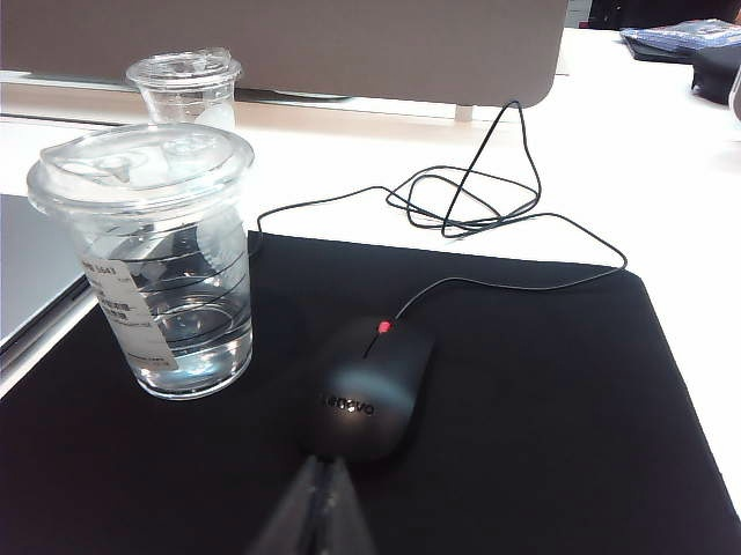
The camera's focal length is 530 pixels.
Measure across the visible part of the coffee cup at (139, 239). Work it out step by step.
Physical size ≈ 13.3 cm
Edges: (138, 381), (141, 125)
Size in pixels = √((141 − 138)² + (381 − 125)²) = 256 px
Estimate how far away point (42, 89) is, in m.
0.769
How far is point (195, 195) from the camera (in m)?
0.223
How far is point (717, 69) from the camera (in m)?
0.736
